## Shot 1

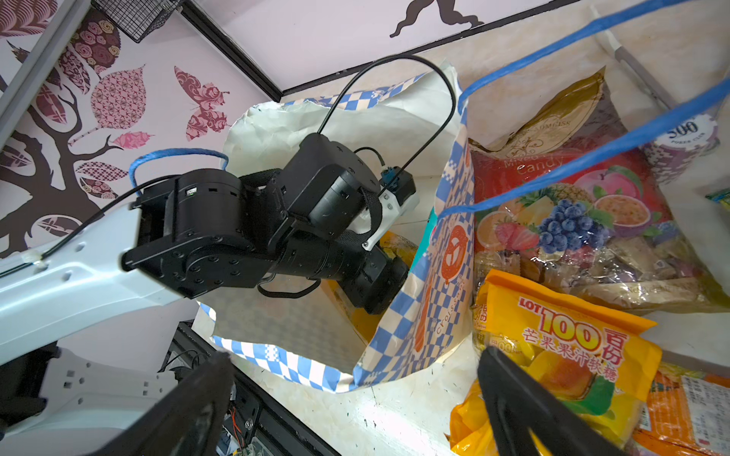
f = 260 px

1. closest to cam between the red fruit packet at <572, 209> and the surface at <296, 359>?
surface at <296, 359>
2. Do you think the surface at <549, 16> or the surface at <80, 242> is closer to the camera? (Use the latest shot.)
surface at <80, 242>
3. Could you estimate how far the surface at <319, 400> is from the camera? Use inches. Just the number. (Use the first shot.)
16.1
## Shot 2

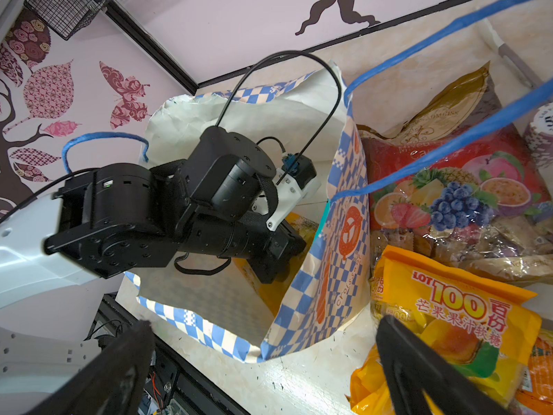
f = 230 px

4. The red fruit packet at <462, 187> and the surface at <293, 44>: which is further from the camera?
surface at <293, 44>
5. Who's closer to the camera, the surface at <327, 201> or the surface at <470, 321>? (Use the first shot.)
surface at <327, 201>
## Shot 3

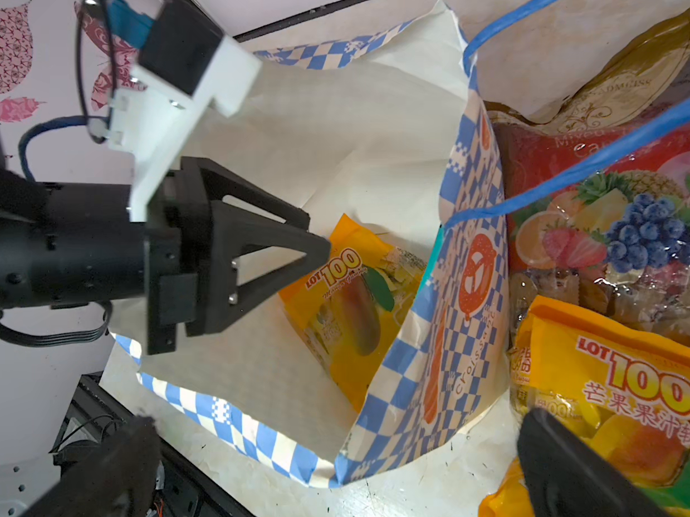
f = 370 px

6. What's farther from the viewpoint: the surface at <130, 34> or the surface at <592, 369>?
surface at <592, 369>
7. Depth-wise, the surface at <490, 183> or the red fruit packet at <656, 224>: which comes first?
surface at <490, 183>
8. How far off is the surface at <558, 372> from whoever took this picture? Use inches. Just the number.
9.5
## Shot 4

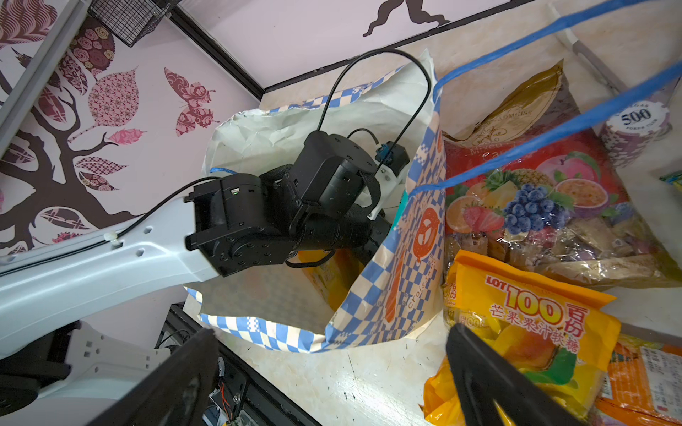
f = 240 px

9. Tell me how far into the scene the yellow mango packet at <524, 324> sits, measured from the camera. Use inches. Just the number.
8.1
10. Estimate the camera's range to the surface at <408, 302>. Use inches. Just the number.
9.3
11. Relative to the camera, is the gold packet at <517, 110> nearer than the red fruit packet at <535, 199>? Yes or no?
No
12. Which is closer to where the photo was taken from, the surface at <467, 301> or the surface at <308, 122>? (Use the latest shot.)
surface at <467, 301>
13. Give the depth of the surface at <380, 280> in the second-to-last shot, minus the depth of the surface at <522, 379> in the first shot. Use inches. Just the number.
12.8
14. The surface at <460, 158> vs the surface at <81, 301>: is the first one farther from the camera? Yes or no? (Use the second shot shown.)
No
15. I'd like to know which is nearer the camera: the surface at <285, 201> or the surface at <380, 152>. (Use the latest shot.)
surface at <285, 201>
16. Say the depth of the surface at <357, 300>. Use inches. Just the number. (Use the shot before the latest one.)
15.4
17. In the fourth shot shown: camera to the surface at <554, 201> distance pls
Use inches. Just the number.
10.1
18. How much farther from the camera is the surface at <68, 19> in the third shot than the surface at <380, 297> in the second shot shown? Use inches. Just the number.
14.0
